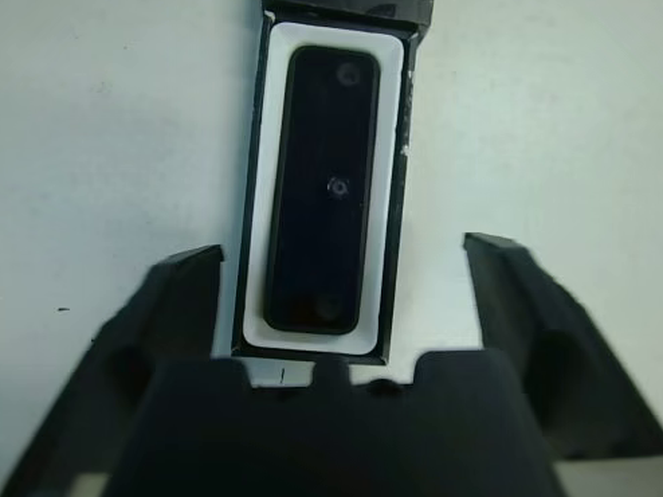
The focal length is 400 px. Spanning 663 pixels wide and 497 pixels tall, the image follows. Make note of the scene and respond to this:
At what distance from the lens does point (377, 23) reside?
12.5 centimetres

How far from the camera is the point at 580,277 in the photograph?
151 mm

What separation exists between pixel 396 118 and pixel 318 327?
6.9 cm

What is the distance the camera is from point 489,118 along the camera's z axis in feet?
0.49

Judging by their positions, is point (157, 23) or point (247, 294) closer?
point (247, 294)

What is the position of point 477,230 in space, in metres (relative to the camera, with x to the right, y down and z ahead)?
(0.055, -0.007, 0.148)

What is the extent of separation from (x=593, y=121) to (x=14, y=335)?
223mm

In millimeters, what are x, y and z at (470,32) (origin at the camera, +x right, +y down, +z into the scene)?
(52, -81, 152)

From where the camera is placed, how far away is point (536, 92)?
153 millimetres

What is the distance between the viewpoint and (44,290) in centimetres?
13.4

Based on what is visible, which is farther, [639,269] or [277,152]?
[639,269]

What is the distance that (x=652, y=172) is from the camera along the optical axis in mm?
155

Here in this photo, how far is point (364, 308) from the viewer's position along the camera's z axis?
12.2cm

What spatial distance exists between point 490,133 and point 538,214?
0.04 m

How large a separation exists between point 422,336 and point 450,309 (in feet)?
0.05

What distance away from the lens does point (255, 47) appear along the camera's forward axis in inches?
5.66

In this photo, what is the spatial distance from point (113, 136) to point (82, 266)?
45 mm

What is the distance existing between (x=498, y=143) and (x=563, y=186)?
0.03m

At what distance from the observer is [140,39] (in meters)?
0.14

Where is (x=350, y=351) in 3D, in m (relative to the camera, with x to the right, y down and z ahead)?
(0.006, 0.032, 0.121)

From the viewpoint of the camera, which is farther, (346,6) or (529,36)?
(529,36)
